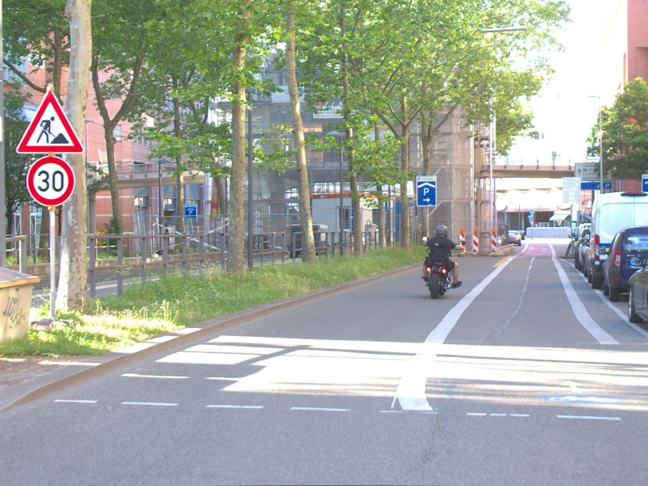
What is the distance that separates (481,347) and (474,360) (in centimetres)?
178

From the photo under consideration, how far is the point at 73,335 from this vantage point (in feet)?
52.3

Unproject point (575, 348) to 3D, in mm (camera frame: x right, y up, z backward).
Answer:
(3267, -1366, -18058)

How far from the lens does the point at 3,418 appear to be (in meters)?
10.9

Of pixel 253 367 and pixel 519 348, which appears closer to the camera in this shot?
pixel 253 367

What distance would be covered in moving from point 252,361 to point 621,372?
162 inches

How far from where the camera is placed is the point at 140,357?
15122 millimetres

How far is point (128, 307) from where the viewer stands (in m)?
20.7

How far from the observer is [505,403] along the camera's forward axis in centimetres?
1228

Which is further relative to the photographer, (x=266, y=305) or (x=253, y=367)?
(x=266, y=305)

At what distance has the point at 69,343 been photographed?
1548 centimetres

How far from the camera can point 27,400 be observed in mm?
11636

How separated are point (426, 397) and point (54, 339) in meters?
5.12

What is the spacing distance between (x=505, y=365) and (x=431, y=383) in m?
2.18

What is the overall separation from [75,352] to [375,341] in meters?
5.14

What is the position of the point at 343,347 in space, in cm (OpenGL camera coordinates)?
(25, -132, -1771)

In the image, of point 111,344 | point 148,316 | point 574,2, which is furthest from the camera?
point 574,2

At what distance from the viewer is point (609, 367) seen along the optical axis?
51.7ft

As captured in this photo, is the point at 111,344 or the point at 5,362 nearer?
the point at 5,362

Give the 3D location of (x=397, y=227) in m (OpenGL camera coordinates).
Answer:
(3.62, 0.74, -67.89)

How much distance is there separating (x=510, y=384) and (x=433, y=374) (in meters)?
0.99

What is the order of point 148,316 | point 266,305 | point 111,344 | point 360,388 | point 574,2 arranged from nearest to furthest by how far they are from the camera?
point 360,388
point 111,344
point 148,316
point 266,305
point 574,2

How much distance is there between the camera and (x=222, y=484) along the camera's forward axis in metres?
8.38
